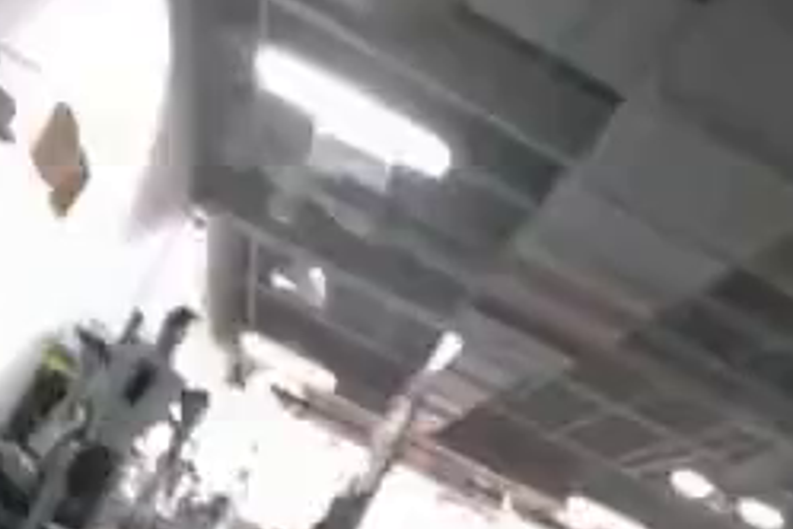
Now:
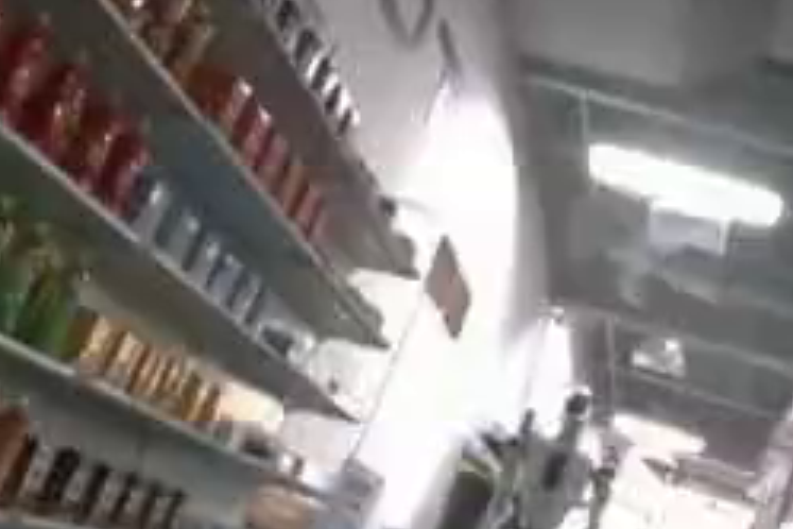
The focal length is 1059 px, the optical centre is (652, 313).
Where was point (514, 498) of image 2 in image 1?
[86, 405]
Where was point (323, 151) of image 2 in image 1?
out of view
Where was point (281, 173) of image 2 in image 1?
out of view
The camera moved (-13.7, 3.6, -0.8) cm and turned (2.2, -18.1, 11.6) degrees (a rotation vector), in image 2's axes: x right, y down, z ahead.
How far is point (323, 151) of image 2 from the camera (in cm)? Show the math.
Same point in image 1: out of view, so can't triangulate
Estimated depth: about 338.1 cm
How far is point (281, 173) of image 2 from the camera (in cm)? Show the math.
Same point in image 1: out of view, so can't triangulate
Estimated depth: about 289.1 cm
